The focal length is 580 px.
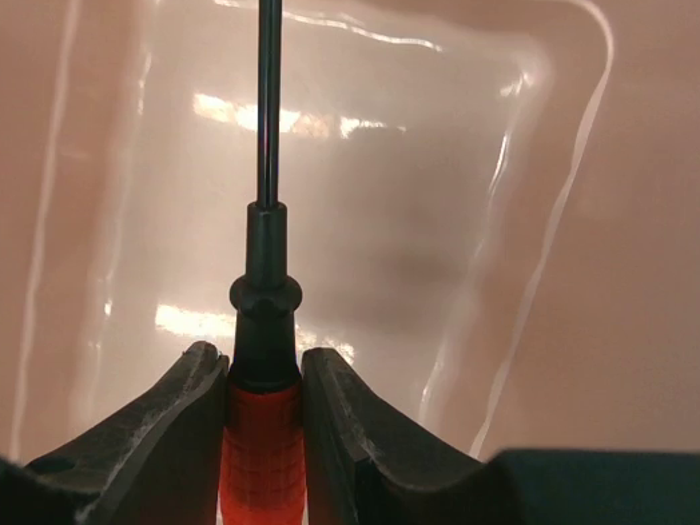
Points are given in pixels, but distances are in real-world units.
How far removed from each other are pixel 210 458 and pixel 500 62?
0.189 metres

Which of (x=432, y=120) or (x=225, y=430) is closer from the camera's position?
(x=225, y=430)

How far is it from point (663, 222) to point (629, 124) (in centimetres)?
3.7

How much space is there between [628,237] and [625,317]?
22mm

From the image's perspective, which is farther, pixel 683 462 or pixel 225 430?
pixel 225 430

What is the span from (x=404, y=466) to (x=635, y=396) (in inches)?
3.92

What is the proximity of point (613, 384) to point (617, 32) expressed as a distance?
4.17 inches

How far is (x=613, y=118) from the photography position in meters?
0.187

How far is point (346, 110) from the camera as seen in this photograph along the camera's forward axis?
236mm

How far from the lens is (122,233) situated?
0.807 ft

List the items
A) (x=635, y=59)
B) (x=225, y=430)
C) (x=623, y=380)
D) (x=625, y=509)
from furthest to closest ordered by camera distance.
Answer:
(x=635, y=59) → (x=623, y=380) → (x=225, y=430) → (x=625, y=509)

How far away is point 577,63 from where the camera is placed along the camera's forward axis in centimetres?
21.1

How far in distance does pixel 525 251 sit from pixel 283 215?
123 millimetres

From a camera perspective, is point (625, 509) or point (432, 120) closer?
point (625, 509)

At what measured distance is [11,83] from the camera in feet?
0.561

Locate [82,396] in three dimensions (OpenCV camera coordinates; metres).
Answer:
(-0.126, 0.063, 0.258)

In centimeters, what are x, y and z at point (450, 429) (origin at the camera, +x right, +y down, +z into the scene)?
(4.1, 7.0, 24.8)

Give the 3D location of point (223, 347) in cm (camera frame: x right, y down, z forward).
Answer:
(-5.7, 3.8, 25.5)

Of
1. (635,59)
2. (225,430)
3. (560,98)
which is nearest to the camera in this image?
(225,430)

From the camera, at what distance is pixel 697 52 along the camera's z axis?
0.152 m

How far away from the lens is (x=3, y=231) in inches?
7.30

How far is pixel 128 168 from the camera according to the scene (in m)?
0.240

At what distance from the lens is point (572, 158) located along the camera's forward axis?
20.6cm
